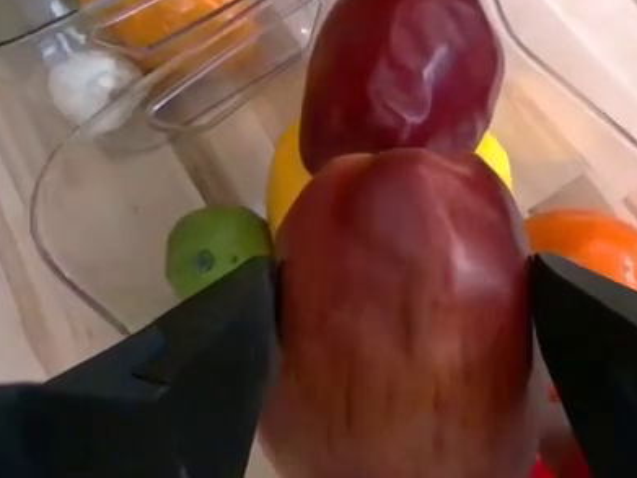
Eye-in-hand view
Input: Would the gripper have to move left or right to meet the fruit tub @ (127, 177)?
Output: left
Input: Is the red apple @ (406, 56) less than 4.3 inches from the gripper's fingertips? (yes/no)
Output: yes
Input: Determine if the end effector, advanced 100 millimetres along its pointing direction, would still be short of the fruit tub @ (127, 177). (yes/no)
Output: yes
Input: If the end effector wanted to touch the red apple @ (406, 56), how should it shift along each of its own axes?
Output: right by 0.1 inches, up by 1.4 inches and forward by 2.6 inches
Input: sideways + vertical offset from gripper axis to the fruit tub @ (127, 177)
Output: left by 5.2 inches and down by 1.4 inches
